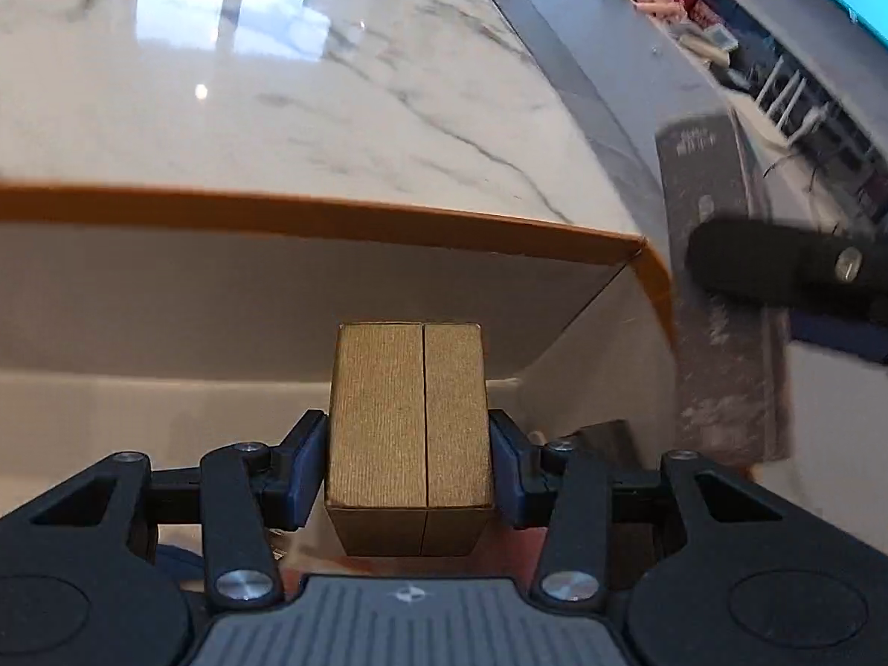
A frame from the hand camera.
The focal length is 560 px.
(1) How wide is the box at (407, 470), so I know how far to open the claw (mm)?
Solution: 38
